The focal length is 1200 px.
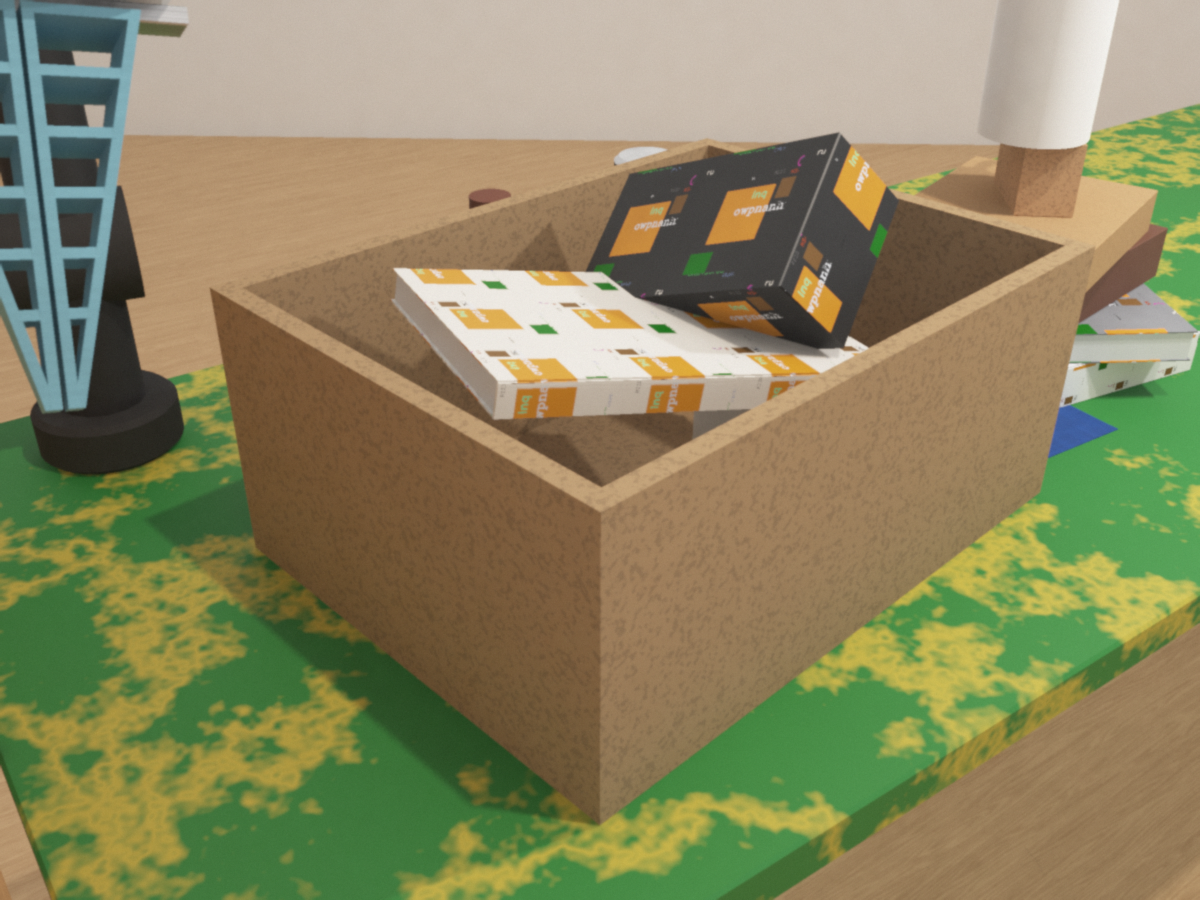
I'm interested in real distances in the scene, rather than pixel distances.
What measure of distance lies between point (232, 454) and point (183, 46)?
387.1 cm

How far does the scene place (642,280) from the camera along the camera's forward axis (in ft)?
2.275

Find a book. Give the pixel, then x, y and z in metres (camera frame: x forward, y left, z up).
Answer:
(594,346), at (0.603, 0.003, 0.052)

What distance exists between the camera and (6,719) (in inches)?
23.60

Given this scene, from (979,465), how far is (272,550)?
41.7 centimetres

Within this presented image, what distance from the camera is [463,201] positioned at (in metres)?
3.761

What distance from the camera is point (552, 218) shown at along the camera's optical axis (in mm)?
781

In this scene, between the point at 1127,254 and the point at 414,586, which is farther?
the point at 1127,254

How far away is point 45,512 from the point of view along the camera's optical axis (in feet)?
2.491

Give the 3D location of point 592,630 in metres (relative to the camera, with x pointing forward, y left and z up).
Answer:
(0.488, 0.003, -0.074)

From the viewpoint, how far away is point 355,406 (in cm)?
56.7

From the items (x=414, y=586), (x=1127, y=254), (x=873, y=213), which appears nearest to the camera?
(x=414, y=586)

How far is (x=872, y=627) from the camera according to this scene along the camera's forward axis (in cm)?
66.3

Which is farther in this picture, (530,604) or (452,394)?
(452,394)

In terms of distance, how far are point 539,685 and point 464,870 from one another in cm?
8.5

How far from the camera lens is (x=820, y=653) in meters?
0.637

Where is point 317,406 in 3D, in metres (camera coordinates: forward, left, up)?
(0.597, 0.141, 0.022)

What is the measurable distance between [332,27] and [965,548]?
393.1 cm
